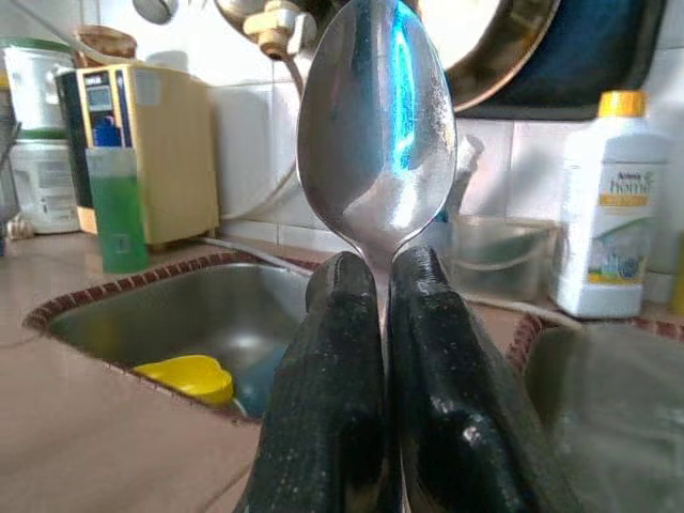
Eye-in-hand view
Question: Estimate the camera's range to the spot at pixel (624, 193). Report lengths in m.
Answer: 0.412 m.

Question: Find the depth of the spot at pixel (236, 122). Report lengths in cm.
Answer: 76.3 cm.

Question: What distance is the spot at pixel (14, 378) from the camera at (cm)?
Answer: 33.8 cm.

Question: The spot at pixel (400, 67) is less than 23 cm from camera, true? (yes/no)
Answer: Yes.

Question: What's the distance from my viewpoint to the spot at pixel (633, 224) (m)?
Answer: 0.419 m.

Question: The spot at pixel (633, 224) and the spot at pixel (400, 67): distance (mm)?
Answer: 409 mm.

